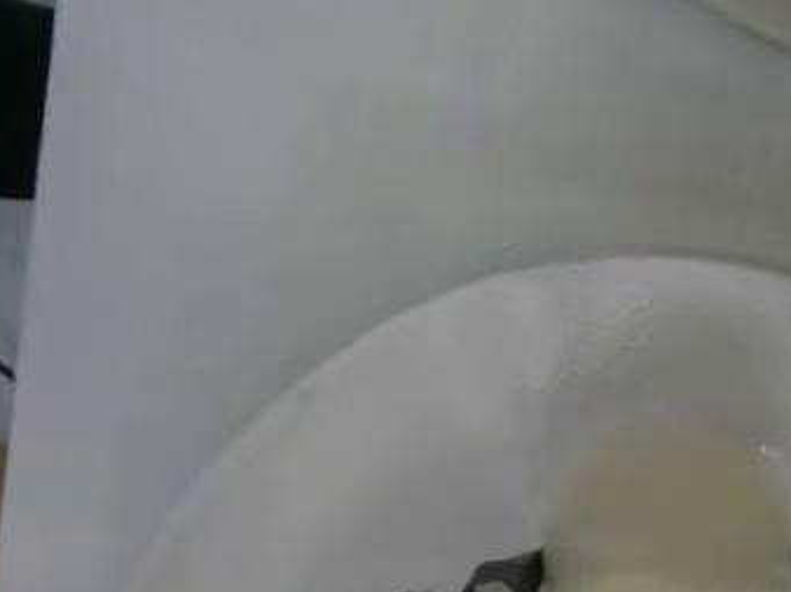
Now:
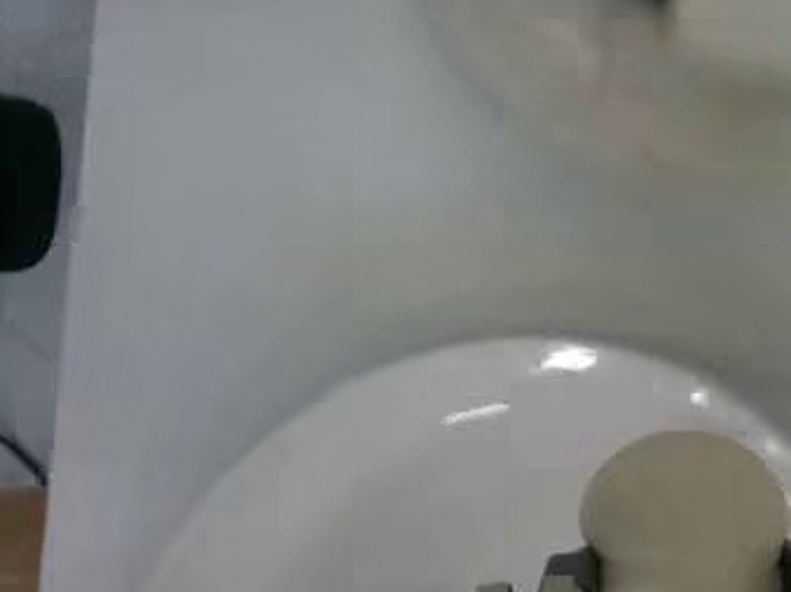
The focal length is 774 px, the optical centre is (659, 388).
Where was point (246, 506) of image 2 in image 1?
[262, 465]
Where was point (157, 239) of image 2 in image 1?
[152, 103]
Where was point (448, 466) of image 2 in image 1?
[532, 422]
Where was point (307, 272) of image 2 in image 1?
[350, 155]
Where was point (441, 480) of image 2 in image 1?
[522, 440]
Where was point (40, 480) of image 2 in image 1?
hidden
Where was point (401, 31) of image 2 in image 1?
out of view
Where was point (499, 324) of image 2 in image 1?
[602, 234]
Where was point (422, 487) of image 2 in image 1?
[497, 449]
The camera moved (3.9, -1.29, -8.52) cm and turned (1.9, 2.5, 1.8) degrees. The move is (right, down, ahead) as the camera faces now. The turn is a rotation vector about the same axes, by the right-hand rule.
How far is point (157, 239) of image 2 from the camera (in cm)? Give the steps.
Match in image 1: (152, 103)
Lens distortion: small
Corrected for the turn = (152, 103) rotated by (-1.9, -2.5, -1.8) degrees = (100, 140)
Disparity in y = 140 − 239 = -99 px
Pixels from centre = 140 − 388 = -248 px
Depth = (focal length × move down − pixels from centre × move ahead) / disparity = (774 × (-1.29) − (-248) × (-8.52)) / (-99) = (-998.46 − 2112.96) / (-99) = -3111.42 / (-99) = 31.4 cm
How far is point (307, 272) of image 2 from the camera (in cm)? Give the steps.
Match in image 1: (350, 155)
Lens distortion: small
Corrected for the turn = (350, 155) rotated by (-1.9, -2.5, -1.8) degrees = (306, 189)
Disparity in y = 189 − 272 = -83 px
Pixels from centre = 189 − 388 = -199 px
Depth = (focal length × move down − pixels from centre × move ahead) / disparity = (774 × (-1.29) − (-199) × (-8.52)) / (-83) = (-998.46 − 1695.48) / (-83) = -2693.94 / (-83) = 32.5 cm
